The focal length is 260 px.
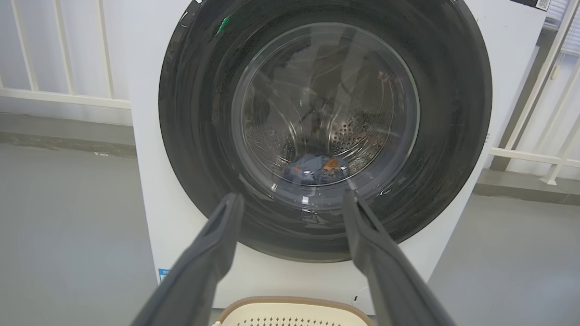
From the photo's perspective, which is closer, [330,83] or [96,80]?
[330,83]

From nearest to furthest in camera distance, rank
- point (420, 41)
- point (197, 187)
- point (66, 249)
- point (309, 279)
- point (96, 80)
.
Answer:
point (420, 41)
point (197, 187)
point (309, 279)
point (66, 249)
point (96, 80)

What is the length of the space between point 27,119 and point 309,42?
1428 millimetres

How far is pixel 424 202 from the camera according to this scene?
1.305ft

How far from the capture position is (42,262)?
0.64 m

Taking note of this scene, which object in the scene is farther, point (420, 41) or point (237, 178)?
point (237, 178)

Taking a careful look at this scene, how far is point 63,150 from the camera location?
3.696 ft

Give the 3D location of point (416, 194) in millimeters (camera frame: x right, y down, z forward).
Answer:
(203, 51, 398)

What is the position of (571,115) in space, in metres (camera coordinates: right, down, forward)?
(1.259, -0.212, 1.018)

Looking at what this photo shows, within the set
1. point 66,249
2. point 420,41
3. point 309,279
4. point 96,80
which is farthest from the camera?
point 96,80

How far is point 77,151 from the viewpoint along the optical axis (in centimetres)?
113.1

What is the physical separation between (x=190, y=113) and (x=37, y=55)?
108.9 centimetres

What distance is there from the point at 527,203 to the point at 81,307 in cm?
175.5

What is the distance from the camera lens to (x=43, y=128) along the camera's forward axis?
3.493ft

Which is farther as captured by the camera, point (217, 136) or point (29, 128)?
point (29, 128)

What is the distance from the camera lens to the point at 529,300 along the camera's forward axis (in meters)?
0.66

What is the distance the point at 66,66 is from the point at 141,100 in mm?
903

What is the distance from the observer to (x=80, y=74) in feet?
3.23

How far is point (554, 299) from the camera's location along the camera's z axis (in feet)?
2.17

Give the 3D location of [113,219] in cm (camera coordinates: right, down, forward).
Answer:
(-56.4, 17.9, 81.9)

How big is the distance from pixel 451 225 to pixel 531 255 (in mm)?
687

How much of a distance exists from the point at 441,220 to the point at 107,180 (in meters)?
1.13

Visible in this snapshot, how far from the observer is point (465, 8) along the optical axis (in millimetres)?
280
